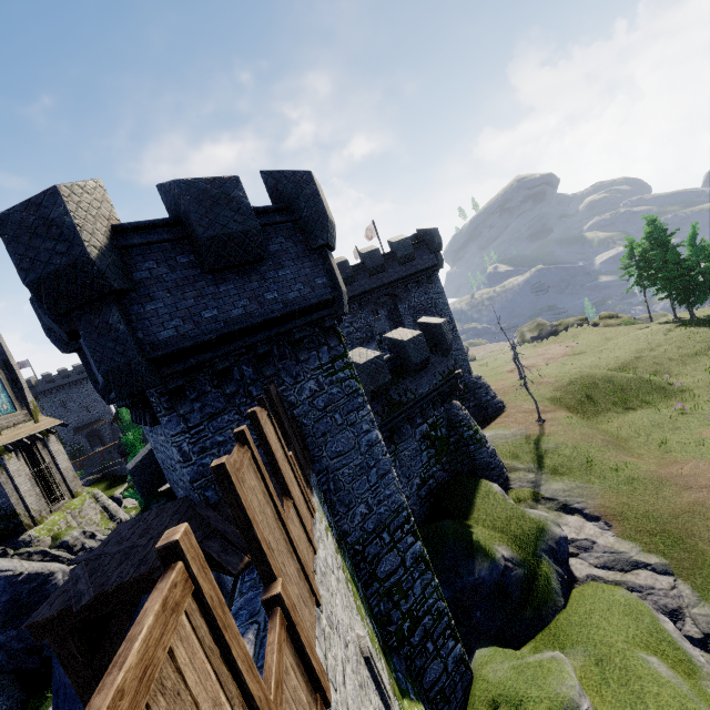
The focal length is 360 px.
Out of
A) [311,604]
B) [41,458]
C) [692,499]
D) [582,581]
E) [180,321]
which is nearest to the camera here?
[311,604]

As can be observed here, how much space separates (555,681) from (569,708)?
98 cm

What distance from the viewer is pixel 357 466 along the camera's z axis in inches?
383

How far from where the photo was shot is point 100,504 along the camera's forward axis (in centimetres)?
2811

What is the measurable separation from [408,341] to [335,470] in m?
9.22

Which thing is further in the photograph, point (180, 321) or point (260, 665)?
point (180, 321)

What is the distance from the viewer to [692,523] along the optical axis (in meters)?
14.1

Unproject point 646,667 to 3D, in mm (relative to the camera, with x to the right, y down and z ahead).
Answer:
(7537, 8082, 9188)

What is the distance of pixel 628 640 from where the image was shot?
10.4m

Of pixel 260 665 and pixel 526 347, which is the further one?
pixel 526 347

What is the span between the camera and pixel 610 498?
16.4m

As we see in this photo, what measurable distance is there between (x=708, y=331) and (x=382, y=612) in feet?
136

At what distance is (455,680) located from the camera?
10.8 meters

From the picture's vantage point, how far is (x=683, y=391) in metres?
25.6

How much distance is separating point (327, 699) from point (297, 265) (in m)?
7.91

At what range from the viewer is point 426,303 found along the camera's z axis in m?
28.7

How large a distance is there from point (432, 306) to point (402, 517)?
2092 cm

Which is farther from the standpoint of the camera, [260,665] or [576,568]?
[576,568]

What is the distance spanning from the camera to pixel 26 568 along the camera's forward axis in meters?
18.7

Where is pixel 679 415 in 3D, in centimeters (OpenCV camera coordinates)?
(2037, 379, 2228)

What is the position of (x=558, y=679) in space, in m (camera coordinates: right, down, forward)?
(5.51, 8.78, 9.60)

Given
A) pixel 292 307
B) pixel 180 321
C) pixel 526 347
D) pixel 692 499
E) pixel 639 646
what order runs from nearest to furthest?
pixel 180 321 < pixel 292 307 < pixel 639 646 < pixel 692 499 < pixel 526 347

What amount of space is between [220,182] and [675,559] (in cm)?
1941
